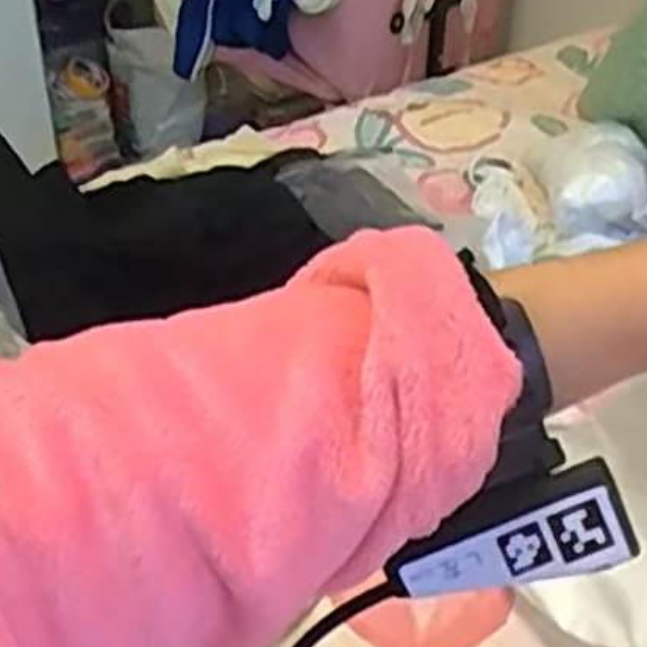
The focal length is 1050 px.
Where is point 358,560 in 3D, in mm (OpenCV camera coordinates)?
(10, 64, 287)

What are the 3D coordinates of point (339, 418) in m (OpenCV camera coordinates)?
(0.004, 0.024, 0.271)

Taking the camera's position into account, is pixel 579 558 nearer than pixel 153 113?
Yes

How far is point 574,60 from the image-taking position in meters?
1.465

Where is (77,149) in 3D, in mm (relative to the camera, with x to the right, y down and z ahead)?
(-509, -361, 2184)

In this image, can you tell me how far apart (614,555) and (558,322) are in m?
0.068

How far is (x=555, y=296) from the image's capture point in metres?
0.286

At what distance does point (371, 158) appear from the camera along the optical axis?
1132 mm

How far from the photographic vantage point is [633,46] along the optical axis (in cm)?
104.4

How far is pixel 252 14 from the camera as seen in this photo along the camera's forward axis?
1.584 m

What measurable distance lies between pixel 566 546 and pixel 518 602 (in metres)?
0.483

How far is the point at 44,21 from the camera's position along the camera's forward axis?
2.060 m

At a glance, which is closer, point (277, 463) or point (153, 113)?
point (277, 463)

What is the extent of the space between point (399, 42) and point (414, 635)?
3.791ft

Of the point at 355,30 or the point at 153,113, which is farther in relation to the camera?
the point at 153,113

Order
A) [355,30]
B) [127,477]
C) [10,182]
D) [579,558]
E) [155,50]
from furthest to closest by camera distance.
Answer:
[155,50] → [355,30] → [10,182] → [579,558] → [127,477]

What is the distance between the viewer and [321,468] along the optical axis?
269 millimetres

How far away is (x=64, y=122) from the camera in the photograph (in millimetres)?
2133

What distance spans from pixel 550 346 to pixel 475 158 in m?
0.978

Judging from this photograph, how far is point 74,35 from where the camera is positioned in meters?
2.118

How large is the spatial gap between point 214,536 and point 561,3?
181.0cm

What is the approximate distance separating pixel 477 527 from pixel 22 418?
126mm

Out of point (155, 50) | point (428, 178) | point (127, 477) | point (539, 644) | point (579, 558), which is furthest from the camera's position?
point (155, 50)
